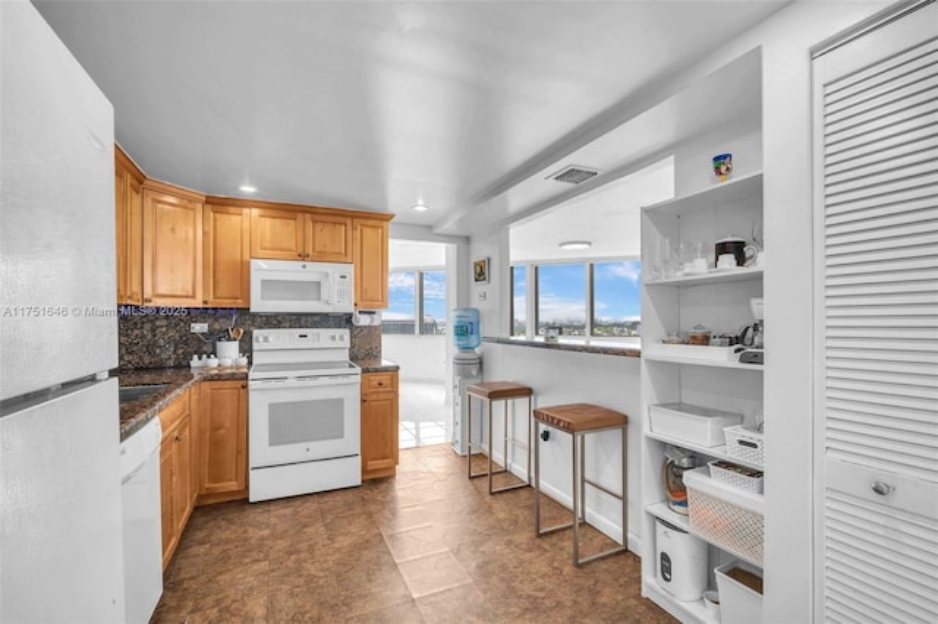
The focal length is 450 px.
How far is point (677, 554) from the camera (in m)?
2.008
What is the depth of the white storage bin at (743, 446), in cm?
170.1
